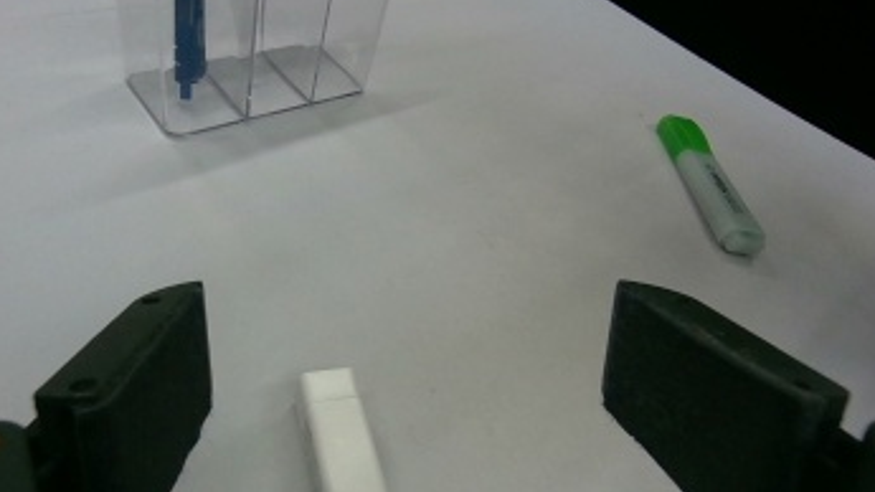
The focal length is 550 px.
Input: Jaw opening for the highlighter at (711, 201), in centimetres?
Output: Roughly 2.6 cm.
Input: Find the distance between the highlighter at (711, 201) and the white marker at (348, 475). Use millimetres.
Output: Straight line: 285 mm.
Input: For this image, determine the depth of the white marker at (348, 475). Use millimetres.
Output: The camera is 168 mm from the white marker at (348, 475).
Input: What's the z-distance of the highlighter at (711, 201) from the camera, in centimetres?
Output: Its depth is about 32.6 cm.
